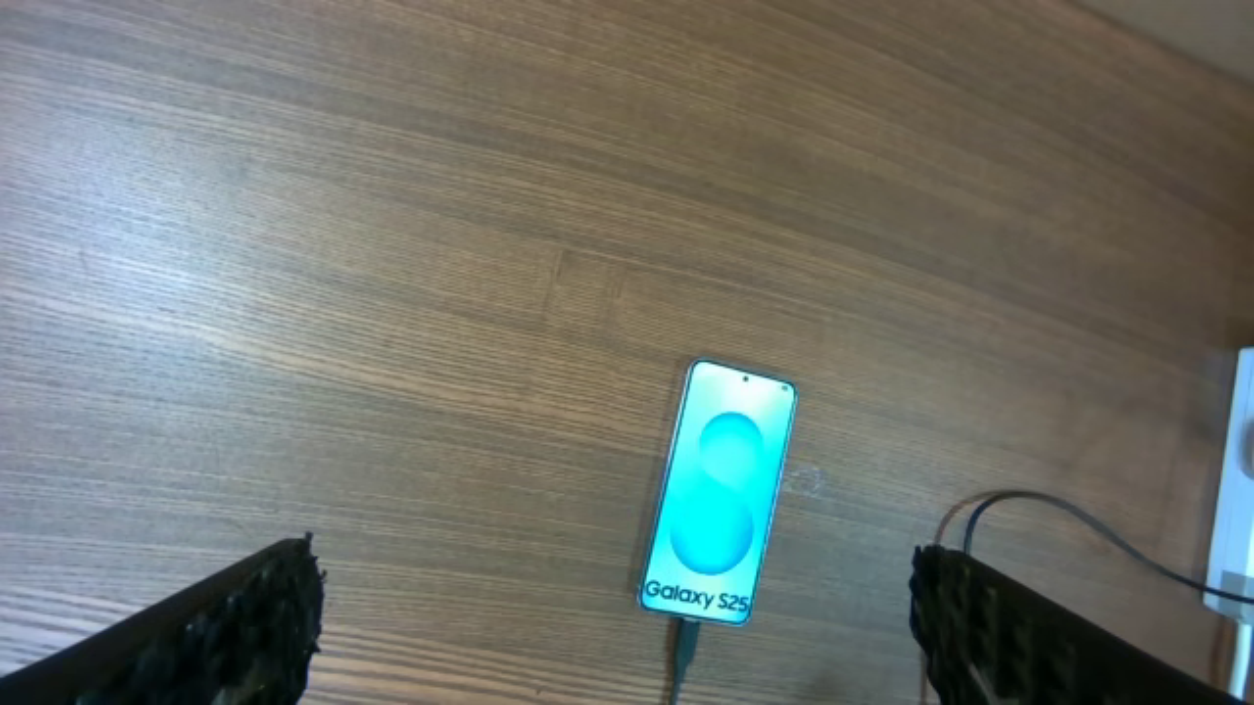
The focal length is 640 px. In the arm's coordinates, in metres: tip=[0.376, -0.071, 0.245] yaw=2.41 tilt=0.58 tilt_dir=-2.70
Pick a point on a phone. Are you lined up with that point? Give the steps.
Phone: pixel (737, 404)
Spot straight below the gripper: (506, 448)
Gap right in the image ≈ 0.133 m
Gap up in the image ≈ 0.025 m
Image right, in the arm's axes = (cos(yaw), sin(yaw)) = (cos(2.41), sin(2.41)) = (-0.744, 0.668)
Image up, in the arm's axes = (-sin(yaw), cos(yaw)) = (-0.668, -0.744)
Move = gap right · image right + gap up · image up = 0.133 · (-0.744, 0.668) + 0.025 · (-0.668, -0.744) = (-0.116, 0.070) m
Goal = tip + move = (0.376, -0.071) + (-0.116, 0.070) = (0.260, -0.001) m
Distance to move = √((-0.116)² + 0.070²) = 0.135 m
Lined up (within 0.02 m)? 0.135 ≥ 0.02, so no
